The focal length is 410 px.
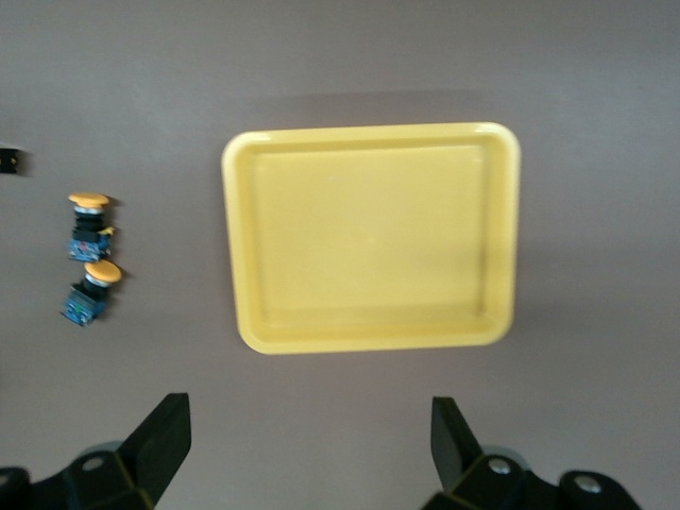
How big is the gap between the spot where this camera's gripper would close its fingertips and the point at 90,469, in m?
0.081

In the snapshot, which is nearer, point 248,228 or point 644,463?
point 248,228

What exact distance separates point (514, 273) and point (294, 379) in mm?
316

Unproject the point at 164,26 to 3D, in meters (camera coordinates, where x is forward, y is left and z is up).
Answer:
(0.454, 0.199, 0.257)

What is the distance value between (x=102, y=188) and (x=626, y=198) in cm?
63.6

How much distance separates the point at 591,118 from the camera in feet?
1.567

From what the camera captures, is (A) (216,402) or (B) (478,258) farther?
(A) (216,402)

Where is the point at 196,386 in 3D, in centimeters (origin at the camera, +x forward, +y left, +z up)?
(54.8, 19.6, -17.3)

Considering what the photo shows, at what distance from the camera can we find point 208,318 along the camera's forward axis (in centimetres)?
52.8

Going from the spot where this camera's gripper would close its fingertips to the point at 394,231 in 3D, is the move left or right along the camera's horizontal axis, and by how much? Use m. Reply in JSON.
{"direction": "right", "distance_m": 0.074}

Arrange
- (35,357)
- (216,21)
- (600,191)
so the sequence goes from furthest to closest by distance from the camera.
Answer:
(35,357) → (600,191) → (216,21)

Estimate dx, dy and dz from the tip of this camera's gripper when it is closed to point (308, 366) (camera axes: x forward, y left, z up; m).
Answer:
(0.379, 0.034, -0.085)

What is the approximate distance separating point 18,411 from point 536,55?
0.798 m

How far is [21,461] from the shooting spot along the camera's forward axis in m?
0.570

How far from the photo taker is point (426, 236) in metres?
0.506

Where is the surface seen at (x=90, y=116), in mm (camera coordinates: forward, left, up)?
(473, 293, 163)

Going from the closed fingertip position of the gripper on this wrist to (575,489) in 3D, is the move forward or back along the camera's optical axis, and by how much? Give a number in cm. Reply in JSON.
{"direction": "back", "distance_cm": 6.9}

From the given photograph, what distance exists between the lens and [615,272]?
51.8 cm

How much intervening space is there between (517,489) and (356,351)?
0.448 m

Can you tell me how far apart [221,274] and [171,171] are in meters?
0.137

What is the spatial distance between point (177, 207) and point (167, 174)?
0.133ft

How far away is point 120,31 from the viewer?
0.455 m

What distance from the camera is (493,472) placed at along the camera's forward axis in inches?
4.00

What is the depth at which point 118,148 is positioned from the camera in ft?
1.579

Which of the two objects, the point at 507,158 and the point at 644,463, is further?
the point at 644,463

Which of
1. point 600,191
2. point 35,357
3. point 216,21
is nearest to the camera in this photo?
point 216,21

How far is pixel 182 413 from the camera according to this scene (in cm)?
14.4
